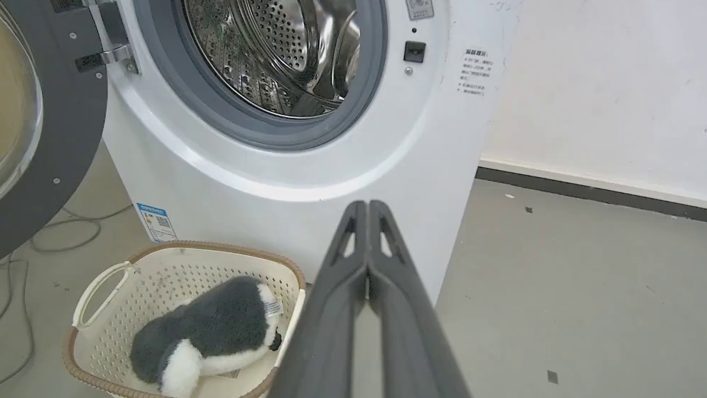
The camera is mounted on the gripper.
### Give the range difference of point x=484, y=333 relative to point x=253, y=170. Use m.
0.088 m.

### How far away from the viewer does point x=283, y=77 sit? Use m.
0.832 m.

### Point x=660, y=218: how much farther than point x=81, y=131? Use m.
0.445 m.

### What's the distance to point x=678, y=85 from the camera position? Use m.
0.729 m.

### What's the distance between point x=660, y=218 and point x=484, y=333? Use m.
0.673 m.

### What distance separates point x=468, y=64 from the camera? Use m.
0.355 m.

